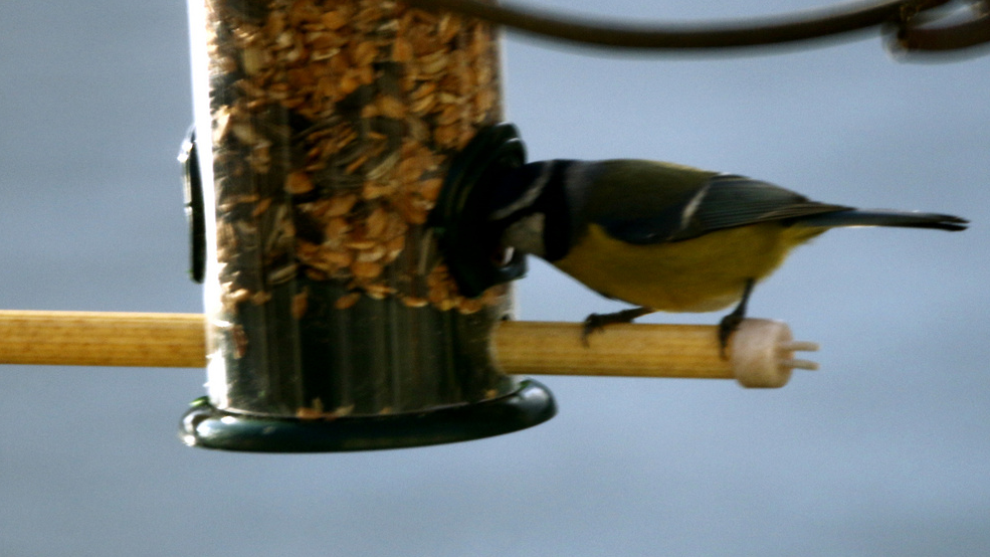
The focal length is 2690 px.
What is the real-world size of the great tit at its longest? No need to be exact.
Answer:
5 inches.
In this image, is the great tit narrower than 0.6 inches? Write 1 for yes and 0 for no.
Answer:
0
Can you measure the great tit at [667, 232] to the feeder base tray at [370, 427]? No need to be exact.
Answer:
4 inches.
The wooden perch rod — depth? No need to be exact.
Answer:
26 inches.
